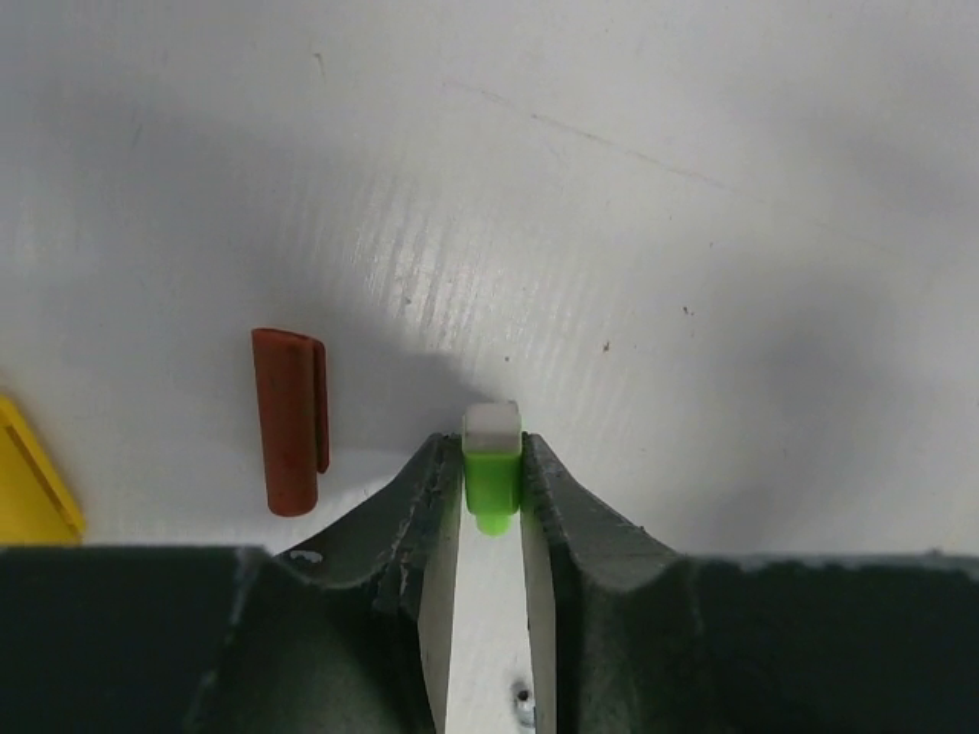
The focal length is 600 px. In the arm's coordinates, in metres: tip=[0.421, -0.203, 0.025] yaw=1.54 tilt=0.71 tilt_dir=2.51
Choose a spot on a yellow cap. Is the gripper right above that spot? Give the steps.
Yellow cap: at (39, 511)
Going straight down, the gripper lands at: (480, 436)
Gap right in the picture: about -0.094 m
Gap up in the picture: about 0.002 m
Picture right, in the arm's axes = (cos(yaw), sin(yaw)) = (cos(1.54), sin(1.54)) = (0.031, 1.000)
Picture up, in the arm's axes = (-sin(yaw), cos(yaw)) = (-1.000, 0.031)
Move = gap right * picture right + gap up * picture up = -0.094 * (0.031, 1.000) + 0.002 * (-1.000, 0.031) = (-0.005, -0.094) m
New position = tip + move = (0.421, -0.203) + (-0.005, -0.094) = (0.416, -0.297) m
Length of the move = sqrt((-0.005)^2 + (-0.094)^2) = 0.094 m
Lined up (within 0.02 m)? 0.094 >= 0.02, so no
